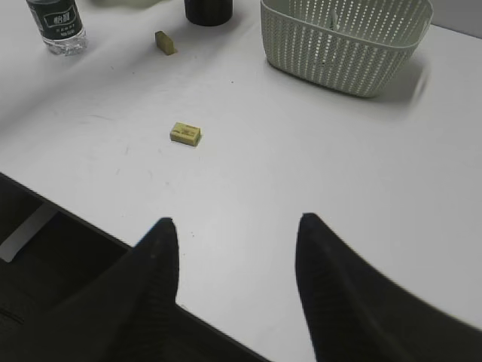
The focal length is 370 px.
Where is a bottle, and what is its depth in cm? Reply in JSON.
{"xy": [57, 19], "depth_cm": 49.2}
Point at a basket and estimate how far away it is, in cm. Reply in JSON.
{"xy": [345, 45], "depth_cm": 44.0}
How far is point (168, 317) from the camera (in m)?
0.11
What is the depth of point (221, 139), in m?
0.45
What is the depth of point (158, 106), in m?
0.48
